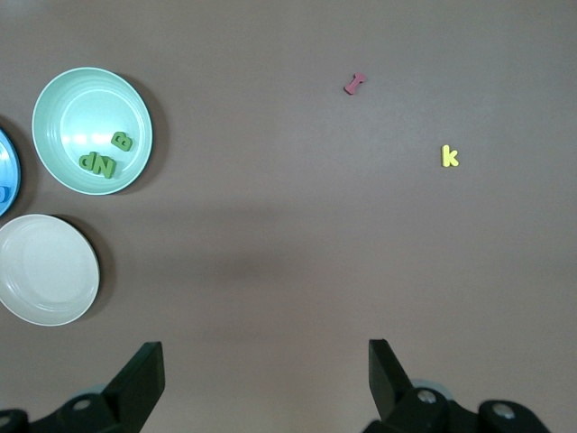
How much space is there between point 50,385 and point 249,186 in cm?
54.3

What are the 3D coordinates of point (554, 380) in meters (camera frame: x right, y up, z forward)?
(0.447, -0.275, 0.587)

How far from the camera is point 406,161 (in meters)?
0.550

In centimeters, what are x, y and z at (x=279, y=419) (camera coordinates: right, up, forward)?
(-2.1, -36.7, 63.3)

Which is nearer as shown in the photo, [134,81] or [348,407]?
[134,81]

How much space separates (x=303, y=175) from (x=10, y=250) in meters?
0.528

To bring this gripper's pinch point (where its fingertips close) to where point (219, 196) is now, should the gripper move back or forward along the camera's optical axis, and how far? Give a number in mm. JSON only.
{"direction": "forward", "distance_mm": 414}

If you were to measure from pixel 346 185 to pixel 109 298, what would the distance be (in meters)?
0.461

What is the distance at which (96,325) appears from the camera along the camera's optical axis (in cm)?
62.9

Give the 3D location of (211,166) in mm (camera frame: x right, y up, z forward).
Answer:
(-129, 84, 571)

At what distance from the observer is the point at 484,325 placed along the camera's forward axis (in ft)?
1.905

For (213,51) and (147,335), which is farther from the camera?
(147,335)

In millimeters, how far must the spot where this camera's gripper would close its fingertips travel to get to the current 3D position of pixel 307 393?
525

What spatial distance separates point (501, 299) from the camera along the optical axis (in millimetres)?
572

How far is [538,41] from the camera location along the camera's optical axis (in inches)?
20.10

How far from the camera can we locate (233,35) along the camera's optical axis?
53.8 centimetres

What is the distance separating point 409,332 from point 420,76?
1.364 ft

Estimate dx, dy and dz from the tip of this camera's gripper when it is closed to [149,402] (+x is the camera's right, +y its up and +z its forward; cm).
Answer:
(-4.4, -1.1, -3.1)

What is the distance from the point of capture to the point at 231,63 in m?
0.545

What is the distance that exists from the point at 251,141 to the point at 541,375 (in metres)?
0.627

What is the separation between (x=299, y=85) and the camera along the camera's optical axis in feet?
1.783

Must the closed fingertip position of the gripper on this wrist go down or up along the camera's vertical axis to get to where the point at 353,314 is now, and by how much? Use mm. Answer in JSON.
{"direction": "down", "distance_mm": 104}

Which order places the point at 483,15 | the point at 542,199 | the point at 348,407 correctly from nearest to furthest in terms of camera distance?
the point at 483,15, the point at 542,199, the point at 348,407

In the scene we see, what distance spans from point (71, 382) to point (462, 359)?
0.714m

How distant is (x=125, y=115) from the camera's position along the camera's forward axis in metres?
0.563

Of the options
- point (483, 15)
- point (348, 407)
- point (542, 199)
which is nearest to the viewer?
point (483, 15)
